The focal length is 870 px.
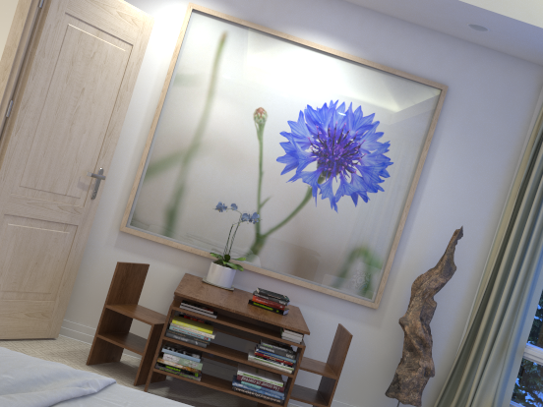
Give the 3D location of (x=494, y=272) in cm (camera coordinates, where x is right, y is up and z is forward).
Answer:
(140, -43, 543)

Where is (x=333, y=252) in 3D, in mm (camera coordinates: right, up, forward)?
(392, -305, 5442)

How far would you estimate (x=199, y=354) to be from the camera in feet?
15.0

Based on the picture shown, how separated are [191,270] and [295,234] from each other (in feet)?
2.26

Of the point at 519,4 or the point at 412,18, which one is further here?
the point at 412,18

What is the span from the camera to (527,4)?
4609 millimetres

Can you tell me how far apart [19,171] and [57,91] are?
1.55 ft

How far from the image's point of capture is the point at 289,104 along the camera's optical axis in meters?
5.41

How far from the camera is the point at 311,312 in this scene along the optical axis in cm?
546

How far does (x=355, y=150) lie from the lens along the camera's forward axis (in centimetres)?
543

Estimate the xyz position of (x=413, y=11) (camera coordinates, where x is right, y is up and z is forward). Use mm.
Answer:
(834, 1127, 5120)

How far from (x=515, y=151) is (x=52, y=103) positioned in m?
2.83

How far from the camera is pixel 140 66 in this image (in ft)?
17.1

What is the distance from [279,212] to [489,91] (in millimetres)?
1517

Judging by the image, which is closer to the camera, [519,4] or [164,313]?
[519,4]

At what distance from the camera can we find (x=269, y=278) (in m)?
5.44

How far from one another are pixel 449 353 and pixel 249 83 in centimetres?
212

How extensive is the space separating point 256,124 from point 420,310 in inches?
59.7

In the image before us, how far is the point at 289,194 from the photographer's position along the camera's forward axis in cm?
542

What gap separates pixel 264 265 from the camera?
5.43 meters

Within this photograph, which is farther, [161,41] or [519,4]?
[161,41]
